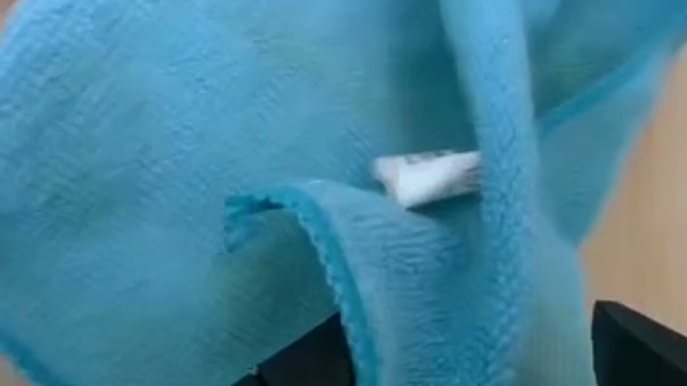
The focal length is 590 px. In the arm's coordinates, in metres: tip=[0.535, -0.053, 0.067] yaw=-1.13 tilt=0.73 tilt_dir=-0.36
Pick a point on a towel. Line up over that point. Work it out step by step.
Towel: at (113, 190)
Where the gripper would land: (487, 325)
Error right in the picture: about -0.061 m
Error up in the picture: about 0.023 m
Picture right, in the arm's axes = (cos(yaw), sin(yaw)) = (cos(-1.13), sin(-1.13)) = (0.427, -0.904)
Picture up, in the arm's axes = (-sin(yaw), cos(yaw)) = (0.904, 0.427)
Move = error right * picture right + error up * picture up = -0.061 * (0.427, -0.904) + 0.023 * (0.904, 0.427) = (-0.005, 0.065) m
New position = tip + move = (0.535, -0.053) + (-0.005, 0.065) = (0.530, 0.012) m
Distance to move = sqrt((-0.005)^2 + 0.065^2) = 0.065 m
Lined up already (within 0.02 m)? 0.065 >= 0.02, so no
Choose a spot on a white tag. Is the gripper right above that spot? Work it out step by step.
White tag: at (425, 177)
Where the gripper would land: (487, 325)
Error right in the picture: about -0.009 m
Error up in the picture: about 0.028 m
Picture right, in the arm's axes = (cos(yaw), sin(yaw)) = (cos(-1.13), sin(-1.13)) = (0.427, -0.904)
Picture up, in the arm's axes = (-sin(yaw), cos(yaw)) = (0.904, 0.427)
Move = error right * picture right + error up * picture up = -0.009 * (0.427, -0.904) + 0.028 * (0.904, 0.427) = (0.021, 0.020) m
New position = tip + move = (0.535, -0.053) + (0.021, 0.020) = (0.556, -0.033) m
Distance to move = sqrt(0.021^2 + 0.020^2) = 0.029 m
Lined up (within 0.02 m)? 0.029 >= 0.02, so no
